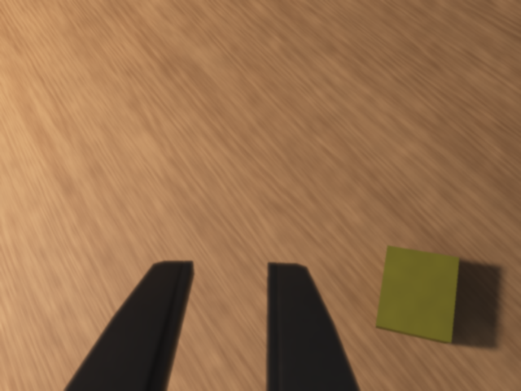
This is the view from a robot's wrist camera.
front-most of the block at (418,294), the spot at pixel (256,244):
the block at (418,294)
front-most of the spot at pixel (175,115), the spot at pixel (26,42):
the spot at pixel (175,115)
front-most of the spot at pixel (177,185), the spot at pixel (468,365):
the spot at pixel (468,365)
depth to the spot at pixel (208,373):
22.2 cm
camera range to the spot at pixel (379,114):
25.0 cm
